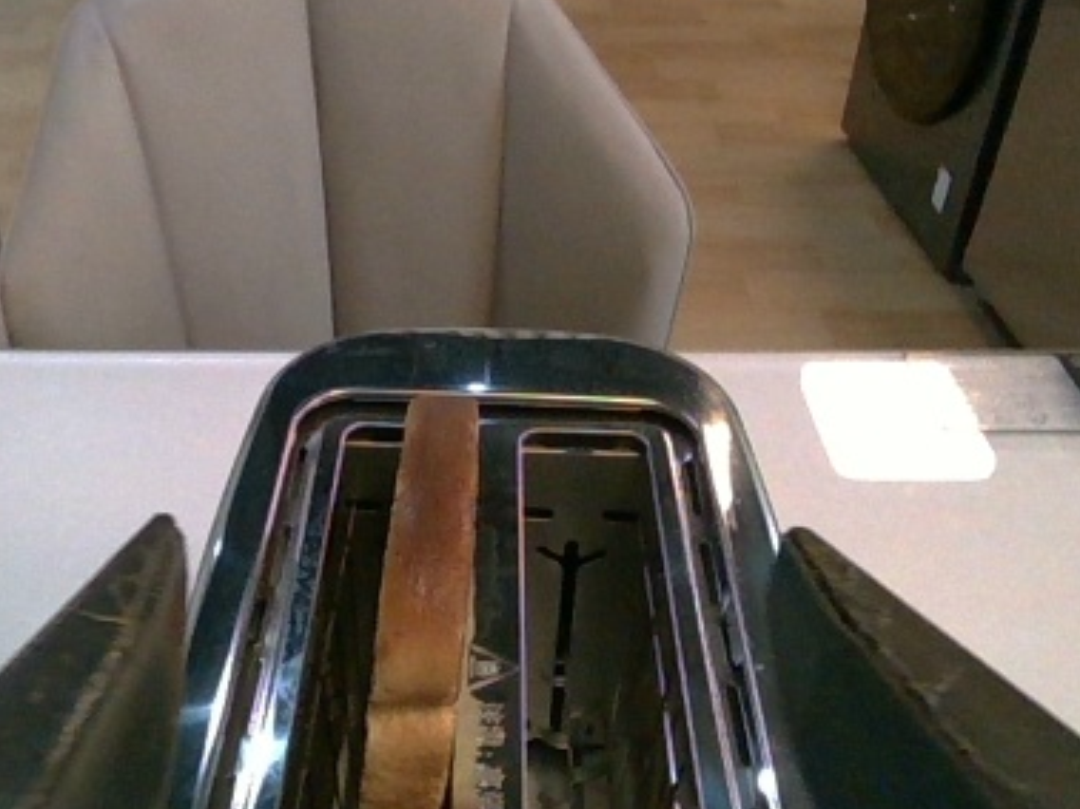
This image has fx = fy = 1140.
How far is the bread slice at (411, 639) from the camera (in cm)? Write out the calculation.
Actual span ≈ 1.9 cm
Endpoints: (377, 635), (467, 646)
Span in pixels = √((467 - 377)² + (646 - 635)²) = 91 px
Distance from the camera = focal length × actual span / span in pixels = 1140 × 1.9 / 91 = 23.8 cm
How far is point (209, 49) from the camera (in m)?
0.84
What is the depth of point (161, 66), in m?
0.83
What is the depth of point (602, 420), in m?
0.34
